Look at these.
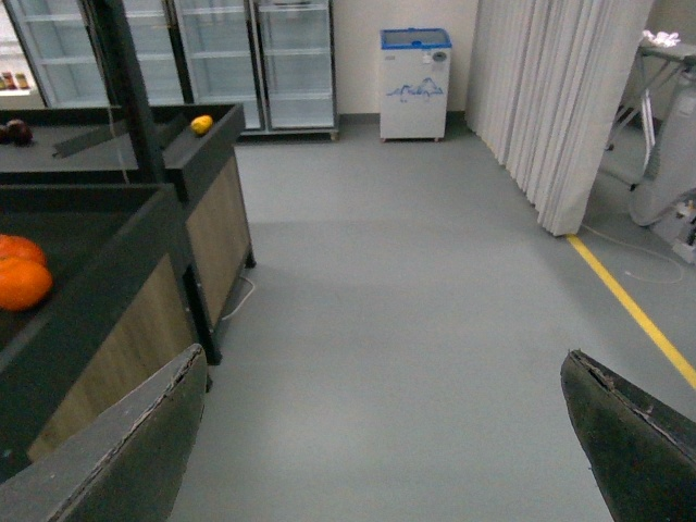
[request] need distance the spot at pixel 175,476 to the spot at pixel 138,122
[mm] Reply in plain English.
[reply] As the crow flies, the spot at pixel 175,476 to the spot at pixel 138,122 is 1052 millimetres.
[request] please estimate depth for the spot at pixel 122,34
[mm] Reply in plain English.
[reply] Measured from the camera, the spot at pixel 122,34 is 898 millimetres away.
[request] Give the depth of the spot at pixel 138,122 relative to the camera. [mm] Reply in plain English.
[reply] In this image, the depth of the spot at pixel 138,122 is roughly 969 millimetres.
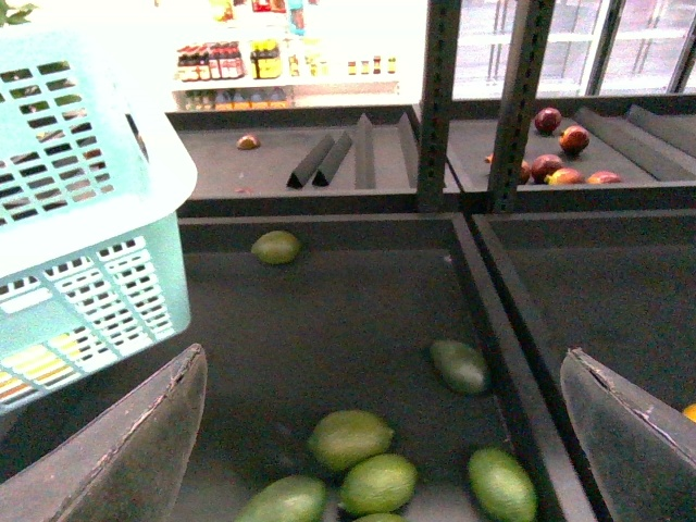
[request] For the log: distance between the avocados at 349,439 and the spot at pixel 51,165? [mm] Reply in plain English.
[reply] Between the avocados at 349,439 and the spot at pixel 51,165, the distance is 430 millimetres.
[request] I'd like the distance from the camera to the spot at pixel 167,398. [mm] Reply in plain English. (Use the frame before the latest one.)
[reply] The distance from the camera to the spot at pixel 167,398 is 80 millimetres.
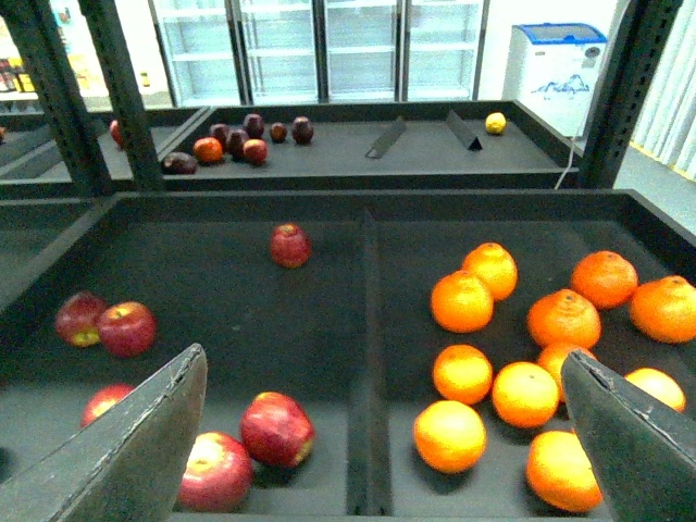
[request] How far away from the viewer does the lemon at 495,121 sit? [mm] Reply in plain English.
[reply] The depth at the lemon at 495,121 is 1527 millimetres.
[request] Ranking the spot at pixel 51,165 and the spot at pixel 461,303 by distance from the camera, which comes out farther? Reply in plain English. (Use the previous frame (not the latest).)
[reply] Checking the spot at pixel 51,165 against the spot at pixel 461,303, the farther from the camera turns out to be the spot at pixel 461,303.
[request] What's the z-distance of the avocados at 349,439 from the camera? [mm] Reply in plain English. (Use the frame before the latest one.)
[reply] Looking through the camera, the avocados at 349,439 is about 494 millimetres away.
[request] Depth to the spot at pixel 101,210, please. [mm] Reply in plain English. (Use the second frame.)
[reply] The depth at the spot at pixel 101,210 is 477 millimetres.
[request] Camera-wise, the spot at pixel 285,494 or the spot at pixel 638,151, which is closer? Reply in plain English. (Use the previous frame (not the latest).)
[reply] Between the spot at pixel 285,494 and the spot at pixel 638,151, the one that comes first in depth is the spot at pixel 285,494.
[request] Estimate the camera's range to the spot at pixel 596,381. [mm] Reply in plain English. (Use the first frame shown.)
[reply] The image puts the spot at pixel 596,381 at a depth of 87 millimetres.
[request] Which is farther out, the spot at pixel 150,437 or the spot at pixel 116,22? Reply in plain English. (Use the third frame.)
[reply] Seen from the camera, of the spot at pixel 150,437 and the spot at pixel 116,22 the further one is the spot at pixel 116,22.
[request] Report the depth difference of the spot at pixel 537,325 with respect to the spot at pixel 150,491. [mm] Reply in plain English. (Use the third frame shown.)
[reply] With the spot at pixel 150,491 set to zero depth, the spot at pixel 537,325 sits at 534 millimetres.
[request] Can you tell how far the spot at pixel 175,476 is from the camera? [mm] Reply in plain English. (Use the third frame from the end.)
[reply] The distance from the camera to the spot at pixel 175,476 is 86 millimetres.
